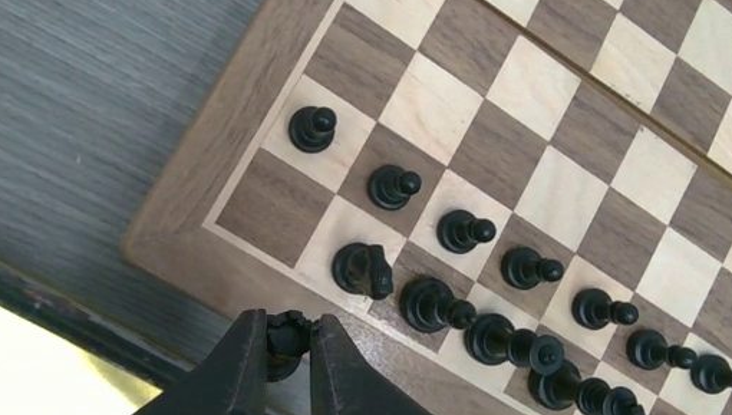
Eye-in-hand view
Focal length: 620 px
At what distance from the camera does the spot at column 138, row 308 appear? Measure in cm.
21.6
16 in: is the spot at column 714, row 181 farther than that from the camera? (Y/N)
N.
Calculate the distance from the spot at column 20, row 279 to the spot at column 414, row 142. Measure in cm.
14.5
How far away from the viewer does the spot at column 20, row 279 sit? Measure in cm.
20.0
